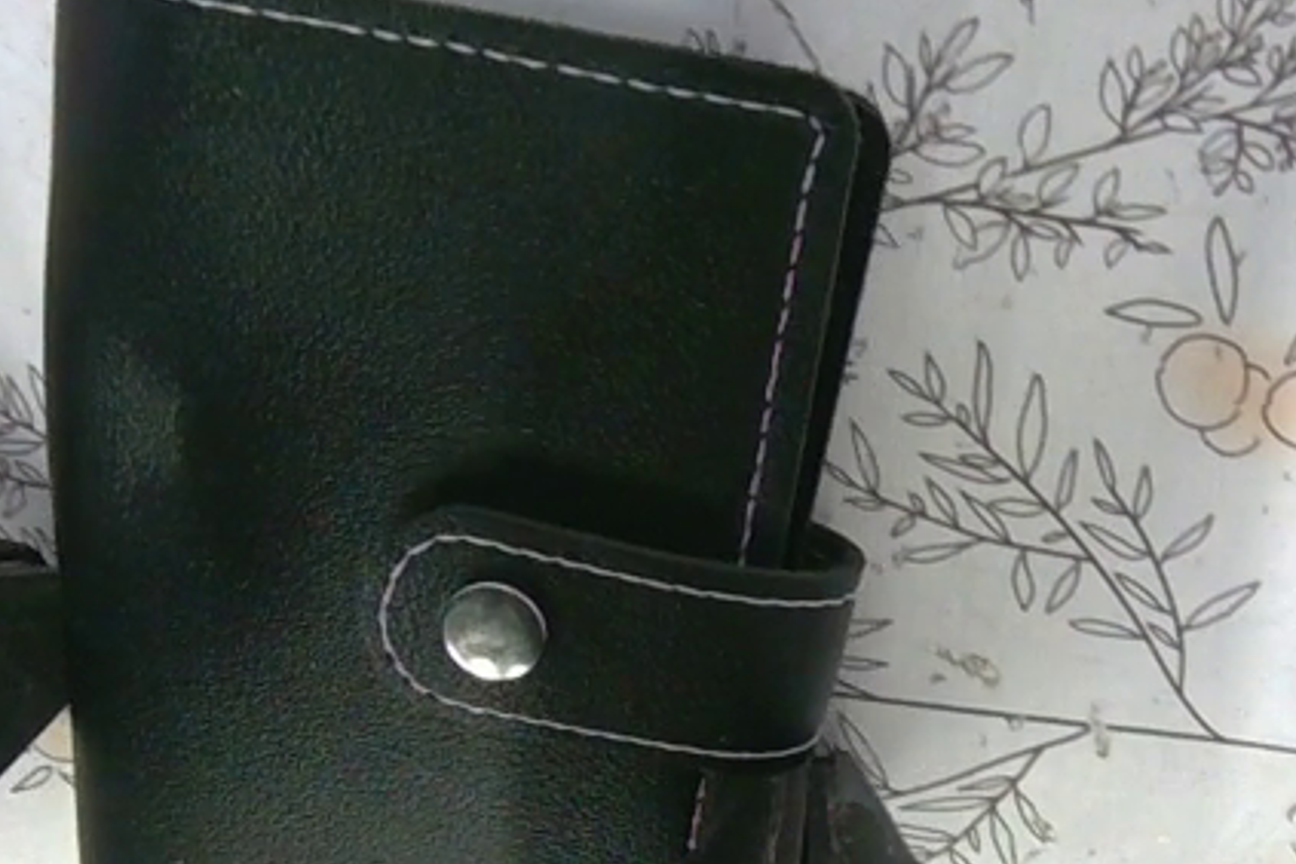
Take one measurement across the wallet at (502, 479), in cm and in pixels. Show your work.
Physical size ≈ 7.7 cm
Endpoints: (49, 455), (811, 496)
Size in the image = √((811 − 49)² + (496 − 455)²) = 763 px
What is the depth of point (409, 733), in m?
0.133
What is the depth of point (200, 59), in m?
0.115
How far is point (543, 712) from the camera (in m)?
0.127
